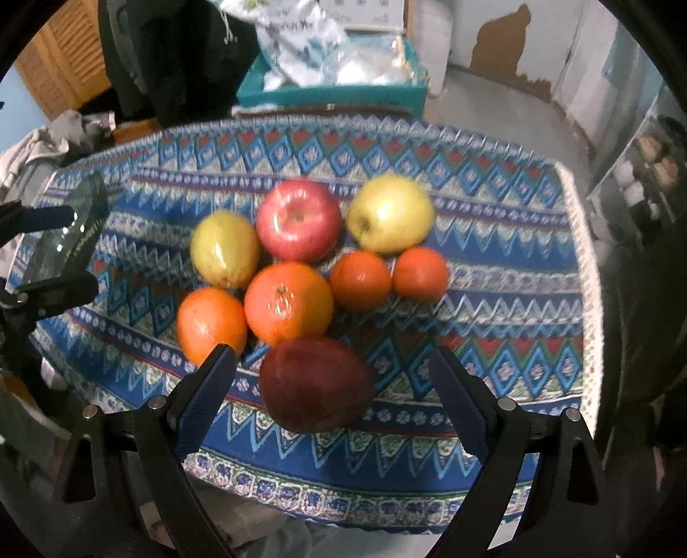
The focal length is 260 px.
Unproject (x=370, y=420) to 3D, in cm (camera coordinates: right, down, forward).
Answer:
(2.9, 10.8, 17.8)

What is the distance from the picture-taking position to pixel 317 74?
40.5cm

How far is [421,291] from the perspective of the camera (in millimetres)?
188

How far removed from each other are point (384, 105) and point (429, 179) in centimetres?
24.0

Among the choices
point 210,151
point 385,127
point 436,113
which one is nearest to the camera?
point 385,127

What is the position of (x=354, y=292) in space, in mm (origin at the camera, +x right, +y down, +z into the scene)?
(16, 11, 192)

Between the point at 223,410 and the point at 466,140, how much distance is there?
0.372 metres

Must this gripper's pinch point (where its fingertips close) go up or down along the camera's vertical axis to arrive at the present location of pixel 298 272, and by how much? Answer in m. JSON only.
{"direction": "up", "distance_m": 0.040}

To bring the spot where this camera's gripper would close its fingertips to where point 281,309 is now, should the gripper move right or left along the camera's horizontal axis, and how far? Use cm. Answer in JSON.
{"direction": "left", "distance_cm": 3.4}

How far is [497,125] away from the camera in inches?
31.56

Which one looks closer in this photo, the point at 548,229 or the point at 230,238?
the point at 230,238

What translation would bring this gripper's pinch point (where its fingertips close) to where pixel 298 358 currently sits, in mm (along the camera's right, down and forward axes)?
(-20, 9, 15)

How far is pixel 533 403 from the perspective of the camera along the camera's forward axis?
15.9cm

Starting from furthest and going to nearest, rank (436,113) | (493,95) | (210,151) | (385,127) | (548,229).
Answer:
(493,95), (436,113), (210,151), (385,127), (548,229)

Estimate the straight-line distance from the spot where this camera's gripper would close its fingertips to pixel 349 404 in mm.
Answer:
40

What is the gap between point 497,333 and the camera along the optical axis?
19.4 cm

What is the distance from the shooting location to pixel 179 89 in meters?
0.439

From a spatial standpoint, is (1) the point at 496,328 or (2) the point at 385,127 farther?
(2) the point at 385,127

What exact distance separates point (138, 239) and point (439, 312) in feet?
1.087

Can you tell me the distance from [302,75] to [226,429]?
561mm

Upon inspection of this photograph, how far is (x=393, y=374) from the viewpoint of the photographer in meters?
0.195

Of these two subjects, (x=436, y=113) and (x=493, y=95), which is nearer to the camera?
(x=436, y=113)

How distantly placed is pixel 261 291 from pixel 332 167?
0.167m

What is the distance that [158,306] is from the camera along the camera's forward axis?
228mm

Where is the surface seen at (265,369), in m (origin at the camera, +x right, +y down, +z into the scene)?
(-0.039, 0.054, 0.146)

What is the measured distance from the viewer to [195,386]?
0.078 metres

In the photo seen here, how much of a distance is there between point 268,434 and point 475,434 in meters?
0.156
